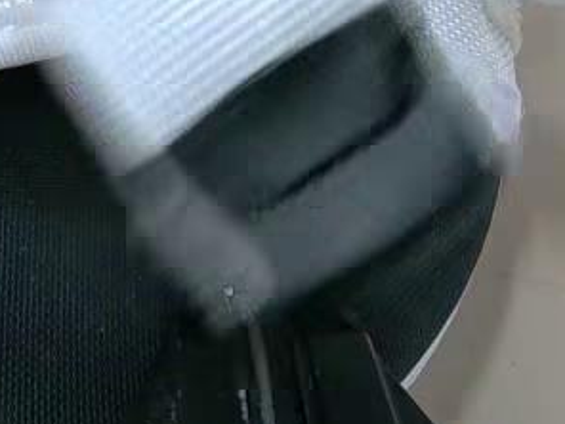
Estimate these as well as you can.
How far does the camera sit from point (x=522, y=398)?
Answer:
135 mm
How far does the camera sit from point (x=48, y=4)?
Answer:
76 mm
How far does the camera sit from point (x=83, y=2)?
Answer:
75 mm
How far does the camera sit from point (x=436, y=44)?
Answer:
99 mm
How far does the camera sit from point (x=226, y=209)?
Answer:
87 mm
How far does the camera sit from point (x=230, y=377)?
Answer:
72 mm
